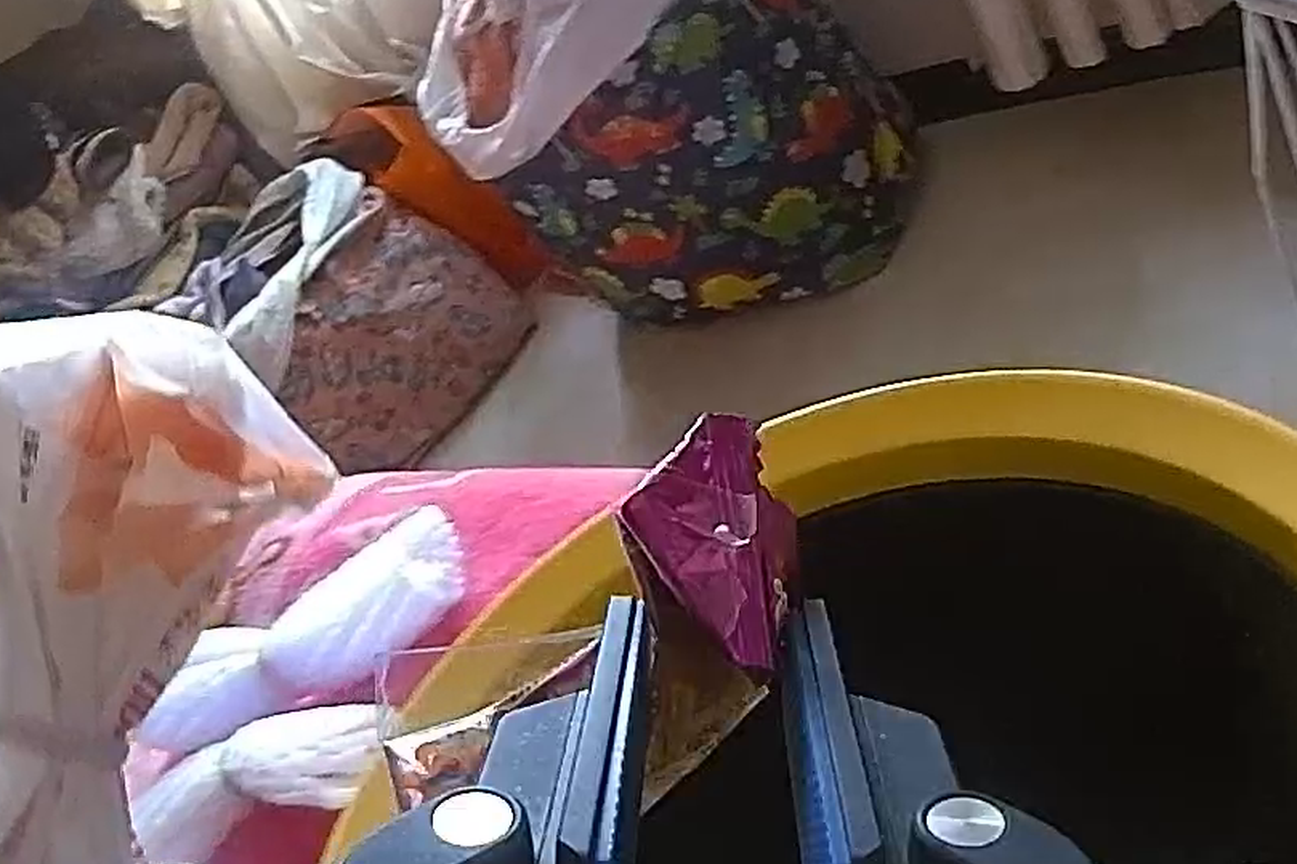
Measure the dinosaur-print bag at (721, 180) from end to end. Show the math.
Actual size ≈ 49.5 cm
Endpoints: (622, 312), (841, 24)
Size in pixels = √((841 − 622)² + (312 − 24)²) = 362 px
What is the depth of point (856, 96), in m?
1.236
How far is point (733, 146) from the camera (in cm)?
113.7
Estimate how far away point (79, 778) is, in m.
0.139
